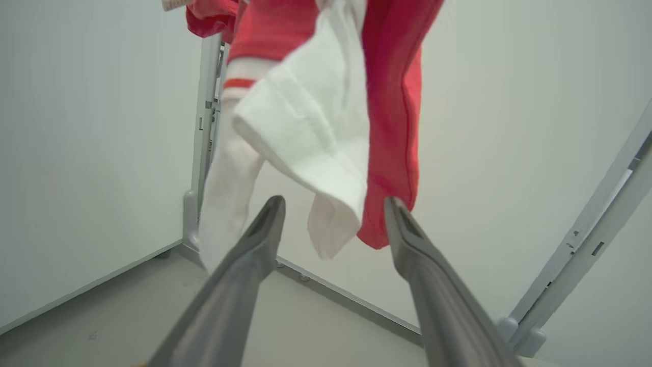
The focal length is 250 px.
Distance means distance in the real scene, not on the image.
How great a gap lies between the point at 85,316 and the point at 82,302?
0.05 metres

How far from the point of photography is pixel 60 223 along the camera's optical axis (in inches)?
18.34

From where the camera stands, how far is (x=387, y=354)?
2.293ft

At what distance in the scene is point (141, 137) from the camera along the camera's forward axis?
556 millimetres

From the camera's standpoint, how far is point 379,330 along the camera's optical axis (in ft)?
2.52

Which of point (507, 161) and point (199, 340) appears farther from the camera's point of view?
point (507, 161)

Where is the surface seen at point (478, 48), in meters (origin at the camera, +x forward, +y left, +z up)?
(0.516, -0.323, 0.285)

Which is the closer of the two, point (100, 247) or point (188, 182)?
point (100, 247)

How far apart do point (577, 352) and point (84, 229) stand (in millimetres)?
1186

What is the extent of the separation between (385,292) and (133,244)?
70.1 centimetres

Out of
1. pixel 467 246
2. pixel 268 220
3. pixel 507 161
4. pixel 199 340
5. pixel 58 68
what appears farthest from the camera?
pixel 467 246

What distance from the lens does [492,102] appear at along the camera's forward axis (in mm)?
532

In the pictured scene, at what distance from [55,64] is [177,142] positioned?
0.29 metres

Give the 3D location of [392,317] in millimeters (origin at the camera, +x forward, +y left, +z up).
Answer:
(738, -200, -403)

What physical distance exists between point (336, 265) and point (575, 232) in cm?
58.8

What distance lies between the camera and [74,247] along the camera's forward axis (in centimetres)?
50.4

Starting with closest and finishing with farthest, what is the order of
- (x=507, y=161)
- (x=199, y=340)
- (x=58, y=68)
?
(x=199, y=340) < (x=58, y=68) < (x=507, y=161)

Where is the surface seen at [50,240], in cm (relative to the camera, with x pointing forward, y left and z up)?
(45.9, 53.8, -11.3)

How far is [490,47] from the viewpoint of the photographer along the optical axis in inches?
20.00

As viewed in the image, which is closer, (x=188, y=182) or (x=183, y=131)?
(x=183, y=131)

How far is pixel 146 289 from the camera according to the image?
2.251ft

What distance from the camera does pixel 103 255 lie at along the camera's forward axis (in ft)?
1.87

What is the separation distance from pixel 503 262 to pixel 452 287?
2.240 feet
